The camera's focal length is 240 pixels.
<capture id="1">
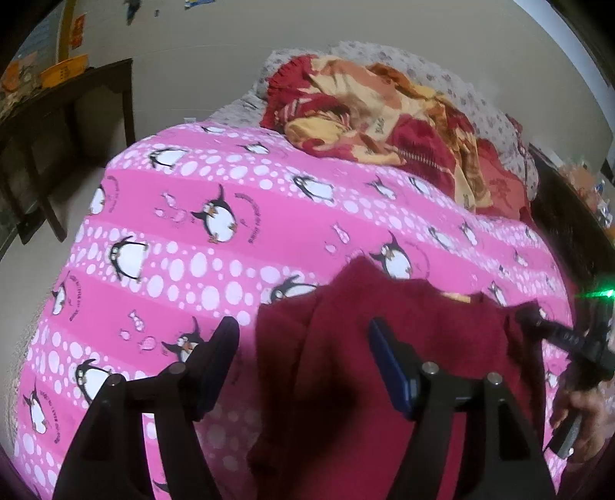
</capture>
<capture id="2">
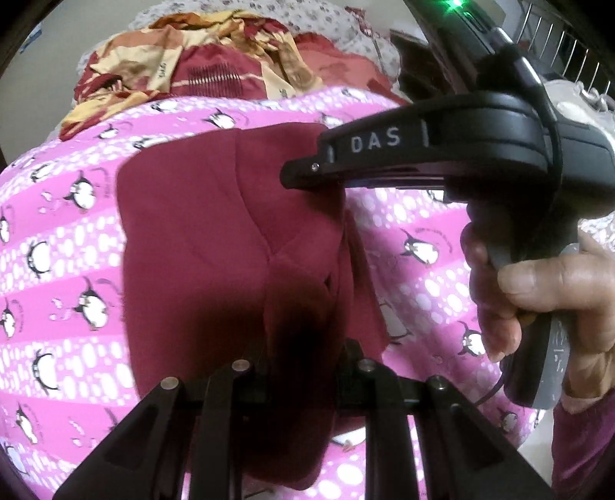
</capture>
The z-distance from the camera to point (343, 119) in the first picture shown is 461 mm.
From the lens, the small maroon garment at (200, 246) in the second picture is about 150 mm away.
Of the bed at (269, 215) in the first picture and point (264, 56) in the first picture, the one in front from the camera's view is the bed at (269, 215) in the first picture.
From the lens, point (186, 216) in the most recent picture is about 156 mm away.
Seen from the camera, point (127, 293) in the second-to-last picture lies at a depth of 190 mm.
